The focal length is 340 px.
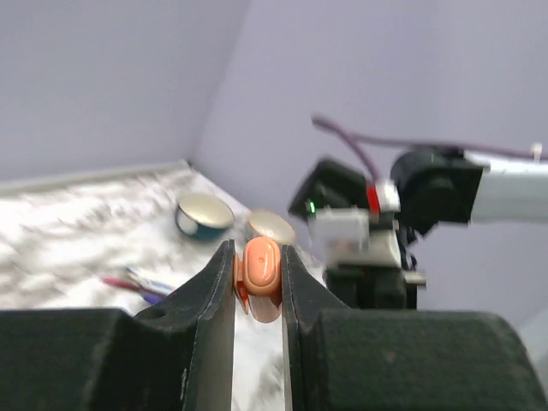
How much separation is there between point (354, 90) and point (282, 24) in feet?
0.77

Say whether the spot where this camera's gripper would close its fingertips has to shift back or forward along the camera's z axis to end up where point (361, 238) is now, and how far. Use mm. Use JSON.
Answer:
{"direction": "forward", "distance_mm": 79}

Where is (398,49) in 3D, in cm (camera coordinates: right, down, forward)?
(24.4, -32.1, 66.5)

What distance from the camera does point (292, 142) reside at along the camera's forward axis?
821 mm

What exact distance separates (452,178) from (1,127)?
63.2 cm

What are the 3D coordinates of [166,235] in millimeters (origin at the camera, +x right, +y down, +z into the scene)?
(-207, 50, 631)

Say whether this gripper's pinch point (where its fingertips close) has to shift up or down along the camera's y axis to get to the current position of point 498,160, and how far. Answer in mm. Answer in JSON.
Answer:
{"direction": "up", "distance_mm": 64}

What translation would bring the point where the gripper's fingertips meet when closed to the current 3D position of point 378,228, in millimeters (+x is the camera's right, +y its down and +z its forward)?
(77, -6, 83)

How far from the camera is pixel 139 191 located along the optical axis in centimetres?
71.9

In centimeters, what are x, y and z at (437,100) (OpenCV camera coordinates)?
(31.6, -21.4, 65.4)

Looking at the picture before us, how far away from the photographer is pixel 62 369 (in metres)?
0.03

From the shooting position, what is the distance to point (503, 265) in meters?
0.66

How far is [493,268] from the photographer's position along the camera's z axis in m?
0.67

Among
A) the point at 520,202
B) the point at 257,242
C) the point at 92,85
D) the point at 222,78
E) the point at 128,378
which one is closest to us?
the point at 128,378

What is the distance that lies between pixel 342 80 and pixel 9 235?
669mm

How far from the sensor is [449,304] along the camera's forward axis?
0.73 meters

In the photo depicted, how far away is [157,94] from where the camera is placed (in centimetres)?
72.8

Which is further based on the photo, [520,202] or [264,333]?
[520,202]

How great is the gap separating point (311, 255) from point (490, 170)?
0.53 m

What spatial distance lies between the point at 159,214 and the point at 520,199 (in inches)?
23.43

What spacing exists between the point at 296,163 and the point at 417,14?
15.35 inches

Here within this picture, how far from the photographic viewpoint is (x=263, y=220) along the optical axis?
2.405 feet

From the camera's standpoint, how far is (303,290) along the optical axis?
0.09 m

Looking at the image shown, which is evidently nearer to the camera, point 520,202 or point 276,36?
point 520,202

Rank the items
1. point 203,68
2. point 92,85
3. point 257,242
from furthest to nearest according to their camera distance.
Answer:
1. point 203,68
2. point 92,85
3. point 257,242

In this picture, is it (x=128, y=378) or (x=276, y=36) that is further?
(x=276, y=36)

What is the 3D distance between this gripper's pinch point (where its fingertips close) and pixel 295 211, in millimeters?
187
